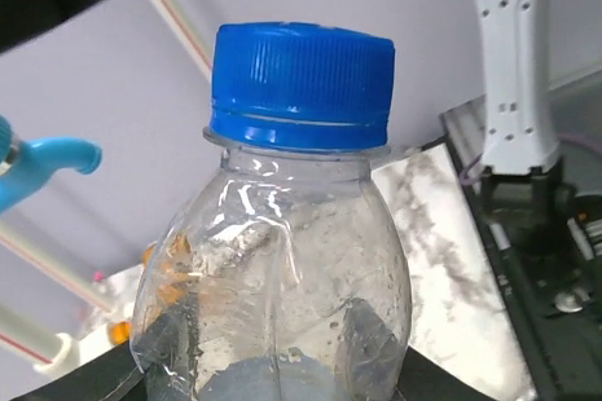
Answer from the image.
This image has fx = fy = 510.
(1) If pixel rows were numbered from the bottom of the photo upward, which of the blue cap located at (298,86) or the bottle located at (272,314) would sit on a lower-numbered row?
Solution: the bottle
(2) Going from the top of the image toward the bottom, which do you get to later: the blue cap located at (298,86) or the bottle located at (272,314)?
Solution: the bottle
